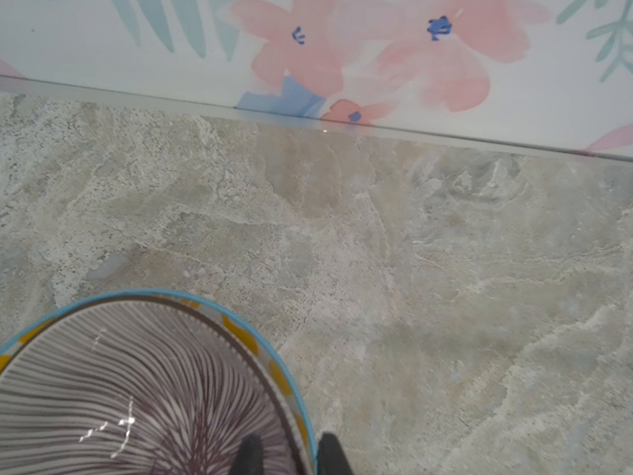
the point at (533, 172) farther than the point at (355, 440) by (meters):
0.06
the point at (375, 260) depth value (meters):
0.21
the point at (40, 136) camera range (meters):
0.20
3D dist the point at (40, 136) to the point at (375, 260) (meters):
0.19
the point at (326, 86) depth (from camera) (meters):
0.22
